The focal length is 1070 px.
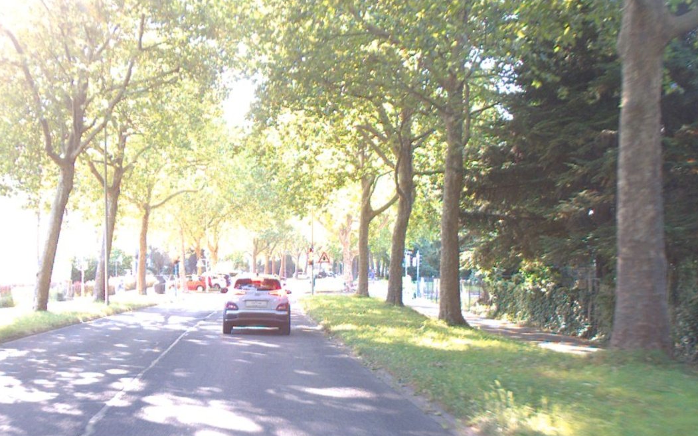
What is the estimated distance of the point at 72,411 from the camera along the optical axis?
11.5m

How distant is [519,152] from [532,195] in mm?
6021

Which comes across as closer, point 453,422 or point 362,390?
point 453,422

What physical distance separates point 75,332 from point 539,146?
44.5ft

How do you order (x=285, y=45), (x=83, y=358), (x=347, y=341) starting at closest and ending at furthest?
1. (x=83, y=358)
2. (x=347, y=341)
3. (x=285, y=45)

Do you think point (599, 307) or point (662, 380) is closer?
point (662, 380)

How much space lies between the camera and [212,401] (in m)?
12.7

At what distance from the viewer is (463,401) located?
1181 centimetres

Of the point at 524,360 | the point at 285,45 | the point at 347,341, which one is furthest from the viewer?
the point at 285,45

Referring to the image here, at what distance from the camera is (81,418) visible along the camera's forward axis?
11.0 m

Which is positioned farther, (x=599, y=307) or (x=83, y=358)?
(x=599, y=307)

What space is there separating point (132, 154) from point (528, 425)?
5171cm

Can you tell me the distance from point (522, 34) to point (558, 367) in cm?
934

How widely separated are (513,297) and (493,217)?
15.0 m

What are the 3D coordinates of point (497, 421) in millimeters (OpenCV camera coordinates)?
(1415, 1857, 10331)

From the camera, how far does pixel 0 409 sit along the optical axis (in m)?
11.7

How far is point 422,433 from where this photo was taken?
1044cm

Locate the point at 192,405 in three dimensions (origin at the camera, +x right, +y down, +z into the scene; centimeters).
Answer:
(-179, 205, 1216)

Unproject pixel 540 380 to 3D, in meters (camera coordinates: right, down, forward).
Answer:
(2.29, 1.87, 13.02)

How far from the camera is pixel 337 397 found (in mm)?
13206

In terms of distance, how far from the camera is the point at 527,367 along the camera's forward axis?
50.9ft

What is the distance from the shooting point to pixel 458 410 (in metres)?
11.9

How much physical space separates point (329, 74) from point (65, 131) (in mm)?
13451
